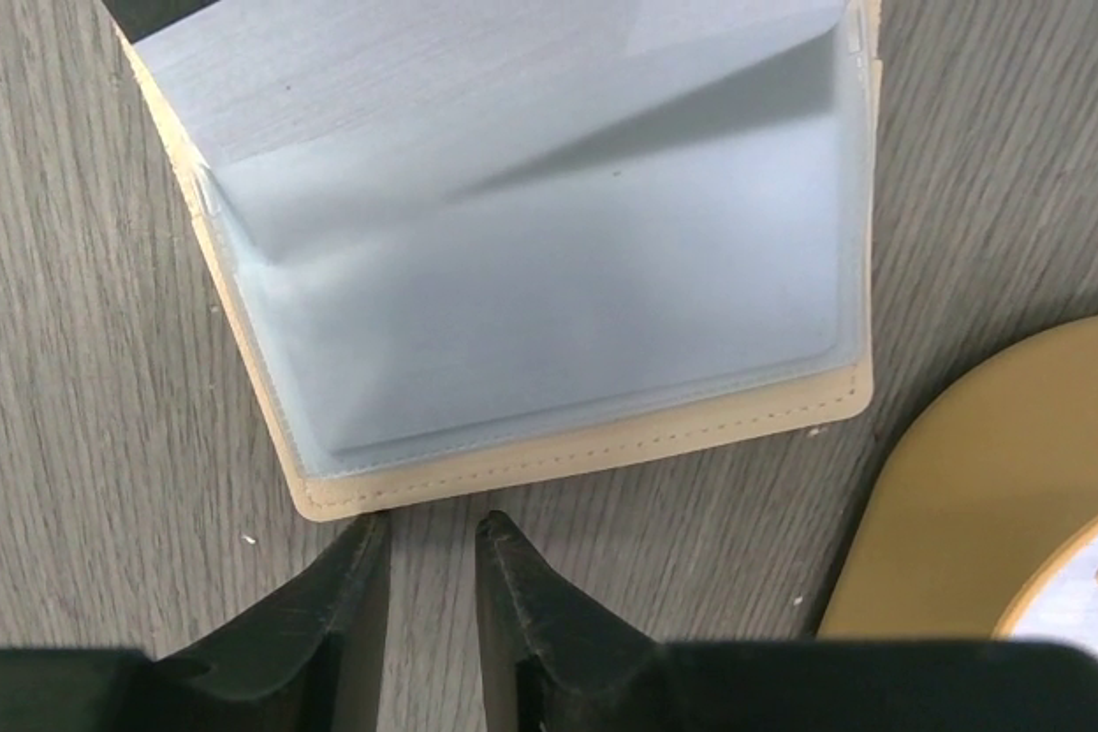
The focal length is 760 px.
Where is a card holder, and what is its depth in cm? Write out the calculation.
Pixel: (542, 264)
Opposite edges: (207, 261), (867, 257)
Size in the image = √((867 - 207)² + (261 - 257)²) = 660 px
Real size ≈ 10.4 cm
Depth = focal length · real size / size in the image = 760 · 10.4 / 660 = 12.0 cm
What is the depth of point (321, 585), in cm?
10.1
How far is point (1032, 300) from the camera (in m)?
0.132
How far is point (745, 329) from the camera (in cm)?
12.2
